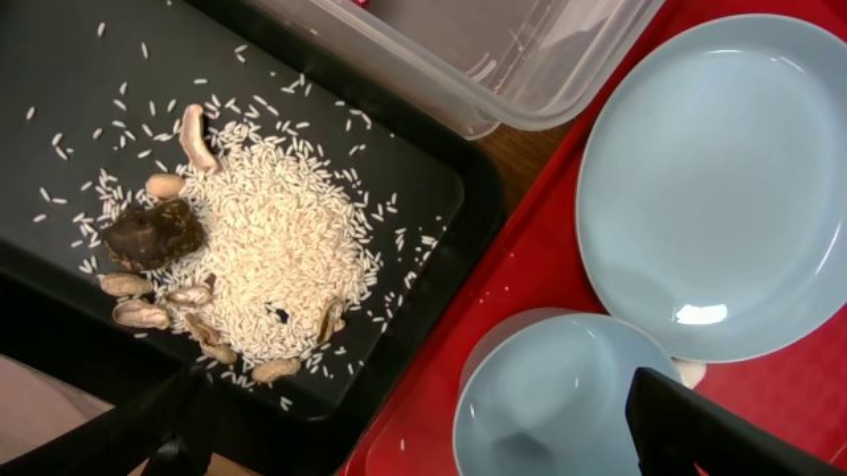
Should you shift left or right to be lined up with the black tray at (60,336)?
left

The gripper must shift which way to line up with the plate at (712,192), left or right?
right

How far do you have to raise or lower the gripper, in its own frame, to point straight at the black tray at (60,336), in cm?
6.2cm down

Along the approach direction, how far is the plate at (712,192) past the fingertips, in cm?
16.1cm

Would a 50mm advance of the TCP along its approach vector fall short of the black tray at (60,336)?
yes

